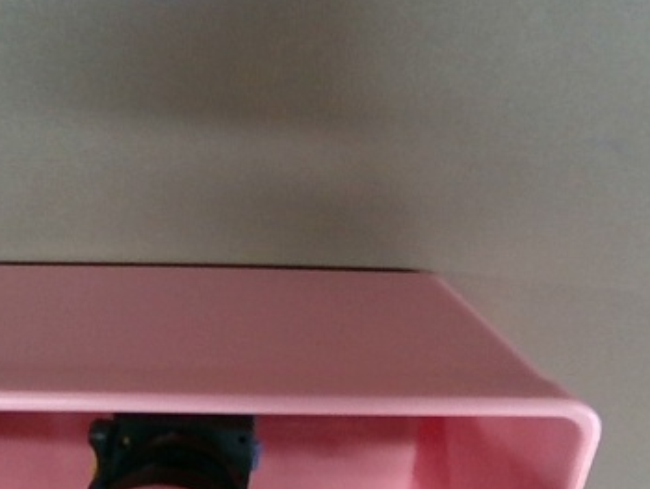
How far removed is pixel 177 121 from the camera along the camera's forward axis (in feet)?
0.562

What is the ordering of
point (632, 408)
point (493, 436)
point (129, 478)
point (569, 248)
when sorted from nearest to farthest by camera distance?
point (129, 478)
point (493, 436)
point (569, 248)
point (632, 408)

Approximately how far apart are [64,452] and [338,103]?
4.90 inches

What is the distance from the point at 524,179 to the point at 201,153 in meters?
0.082

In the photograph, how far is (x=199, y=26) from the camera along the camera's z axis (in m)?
0.164

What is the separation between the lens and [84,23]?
0.160 metres

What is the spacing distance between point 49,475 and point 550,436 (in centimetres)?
14.1

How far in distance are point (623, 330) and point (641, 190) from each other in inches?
1.63

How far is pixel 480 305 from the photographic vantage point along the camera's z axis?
0.662 feet

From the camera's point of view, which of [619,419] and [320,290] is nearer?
[320,290]

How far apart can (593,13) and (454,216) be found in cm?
5.6

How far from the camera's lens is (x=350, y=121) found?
0.177 metres

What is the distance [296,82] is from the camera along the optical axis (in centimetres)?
17.2

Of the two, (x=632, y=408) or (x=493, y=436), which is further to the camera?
(x=632, y=408)

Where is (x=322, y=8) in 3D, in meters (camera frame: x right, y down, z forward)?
(-0.001, -0.053, 0.167)

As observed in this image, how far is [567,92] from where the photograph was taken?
182 millimetres

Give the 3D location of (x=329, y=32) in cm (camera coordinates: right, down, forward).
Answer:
(0.1, -4.8, 16.9)

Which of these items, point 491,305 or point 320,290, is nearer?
point 320,290

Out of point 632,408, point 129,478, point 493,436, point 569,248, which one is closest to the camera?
point 129,478

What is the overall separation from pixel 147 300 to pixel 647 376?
0.148m

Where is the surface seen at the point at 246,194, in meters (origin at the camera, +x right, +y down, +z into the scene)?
(-0.020, -0.012, 0.180)

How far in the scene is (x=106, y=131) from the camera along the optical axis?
16.9 cm

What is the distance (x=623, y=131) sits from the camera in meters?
0.188
